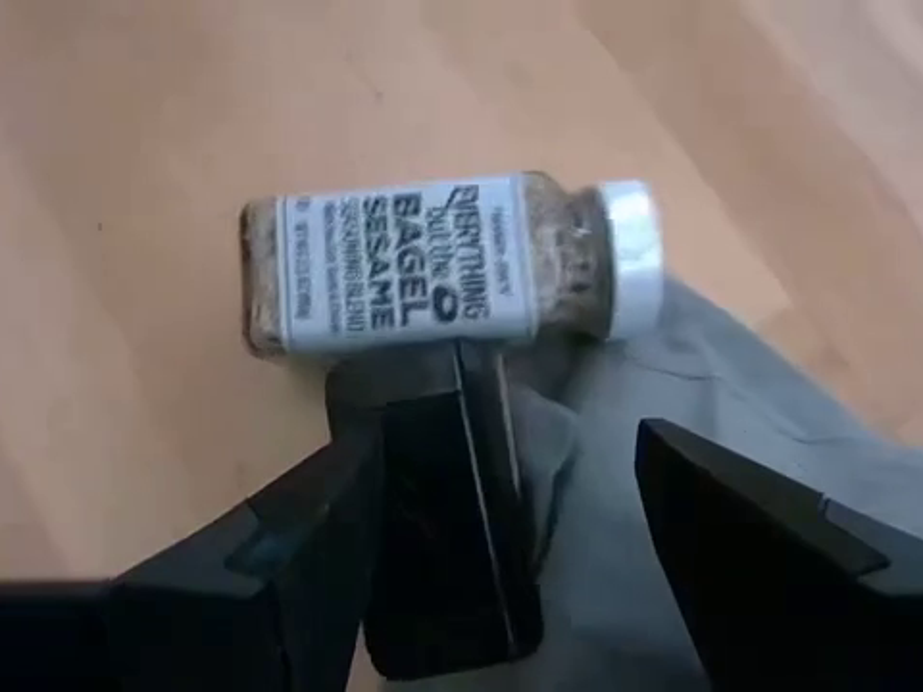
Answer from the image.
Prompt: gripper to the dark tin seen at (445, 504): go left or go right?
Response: Left.

